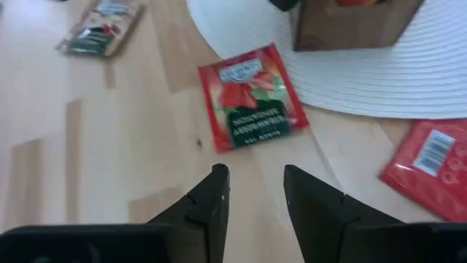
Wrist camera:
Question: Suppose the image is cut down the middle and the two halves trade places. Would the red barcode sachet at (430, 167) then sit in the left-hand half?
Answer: yes

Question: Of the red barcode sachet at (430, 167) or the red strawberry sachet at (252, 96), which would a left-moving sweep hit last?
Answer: the red strawberry sachet

